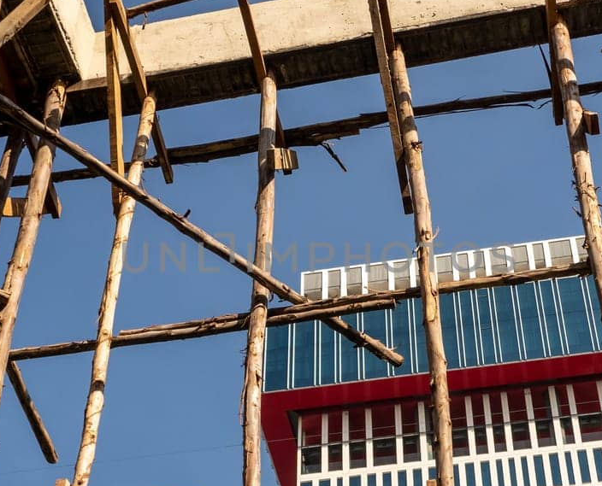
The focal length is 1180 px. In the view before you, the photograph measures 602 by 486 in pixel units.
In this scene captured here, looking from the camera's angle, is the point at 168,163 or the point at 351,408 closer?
the point at 168,163

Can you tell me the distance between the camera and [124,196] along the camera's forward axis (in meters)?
9.14

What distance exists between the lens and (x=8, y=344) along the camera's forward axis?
26.2 feet

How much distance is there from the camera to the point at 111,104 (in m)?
9.69

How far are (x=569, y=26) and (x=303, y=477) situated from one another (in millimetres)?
69600

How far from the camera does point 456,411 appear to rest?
7847cm

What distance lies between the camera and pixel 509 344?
261ft

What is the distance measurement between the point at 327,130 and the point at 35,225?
283 centimetres

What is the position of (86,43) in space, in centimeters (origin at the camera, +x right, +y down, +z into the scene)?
(-194, -180, 1069)

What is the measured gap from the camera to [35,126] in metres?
6.96

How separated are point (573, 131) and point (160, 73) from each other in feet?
12.1

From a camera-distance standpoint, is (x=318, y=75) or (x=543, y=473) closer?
(x=318, y=75)

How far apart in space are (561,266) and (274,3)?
366cm

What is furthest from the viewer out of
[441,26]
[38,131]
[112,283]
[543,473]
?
[543,473]

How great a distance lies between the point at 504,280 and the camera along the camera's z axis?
368 inches

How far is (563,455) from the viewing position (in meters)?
73.7

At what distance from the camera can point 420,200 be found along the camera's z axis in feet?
27.0

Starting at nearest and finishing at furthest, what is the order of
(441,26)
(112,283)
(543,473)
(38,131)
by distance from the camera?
1. (38,131)
2. (112,283)
3. (441,26)
4. (543,473)

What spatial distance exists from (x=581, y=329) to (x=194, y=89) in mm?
72354

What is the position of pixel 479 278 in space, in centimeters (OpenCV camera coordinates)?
(142, 28, 938)

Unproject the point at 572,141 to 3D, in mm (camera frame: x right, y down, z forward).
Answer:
(1982, -742, 8569)

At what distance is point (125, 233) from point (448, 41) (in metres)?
3.40

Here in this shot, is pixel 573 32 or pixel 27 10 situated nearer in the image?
pixel 27 10
